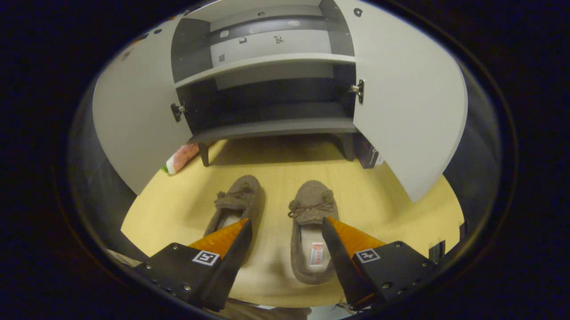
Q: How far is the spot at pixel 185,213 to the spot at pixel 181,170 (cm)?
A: approximately 23.1 centimetres
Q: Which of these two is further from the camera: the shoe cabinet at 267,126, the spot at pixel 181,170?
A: the spot at pixel 181,170
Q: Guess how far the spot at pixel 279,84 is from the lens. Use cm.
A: approximately 53.6 centimetres
